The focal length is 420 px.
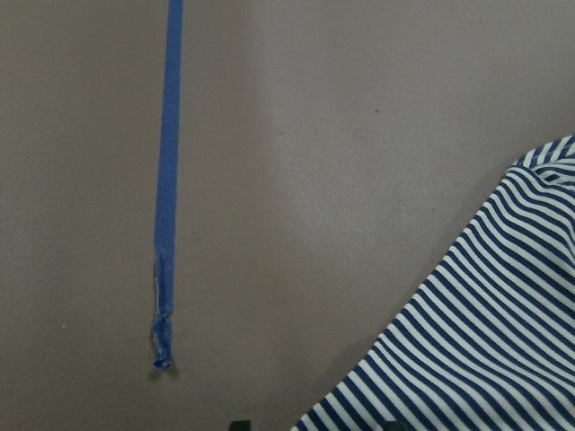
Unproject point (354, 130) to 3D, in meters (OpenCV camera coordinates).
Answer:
(0.039, -0.051, 0.243)

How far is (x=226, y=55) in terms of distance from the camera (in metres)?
0.268

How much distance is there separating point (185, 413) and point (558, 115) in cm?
26.9

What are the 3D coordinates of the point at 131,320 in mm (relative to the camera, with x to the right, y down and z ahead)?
(-69, 45, 184)

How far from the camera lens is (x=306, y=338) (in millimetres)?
183

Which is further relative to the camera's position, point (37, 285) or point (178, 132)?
point (178, 132)

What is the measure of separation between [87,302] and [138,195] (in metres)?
0.058

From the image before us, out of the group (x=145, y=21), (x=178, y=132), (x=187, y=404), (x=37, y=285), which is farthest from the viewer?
(x=145, y=21)

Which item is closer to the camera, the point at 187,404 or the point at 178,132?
the point at 187,404

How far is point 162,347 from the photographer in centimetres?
17.8

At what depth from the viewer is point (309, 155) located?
9.15 inches

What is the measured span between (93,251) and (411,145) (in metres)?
0.179

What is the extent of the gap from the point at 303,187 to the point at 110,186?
0.330ft

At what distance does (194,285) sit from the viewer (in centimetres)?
19.2

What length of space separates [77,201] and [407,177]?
17.3 cm

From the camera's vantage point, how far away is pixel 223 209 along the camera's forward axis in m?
0.213

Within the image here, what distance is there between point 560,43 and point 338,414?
29.4 centimetres

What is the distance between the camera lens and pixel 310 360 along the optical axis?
178 millimetres

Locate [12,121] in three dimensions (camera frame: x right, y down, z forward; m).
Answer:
(-0.156, -0.054, 0.235)

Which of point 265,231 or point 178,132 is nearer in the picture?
point 265,231

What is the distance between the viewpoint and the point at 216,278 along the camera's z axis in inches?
7.66

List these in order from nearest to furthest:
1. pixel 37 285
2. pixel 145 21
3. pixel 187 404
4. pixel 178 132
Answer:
pixel 187 404, pixel 37 285, pixel 178 132, pixel 145 21

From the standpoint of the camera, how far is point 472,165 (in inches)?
9.27
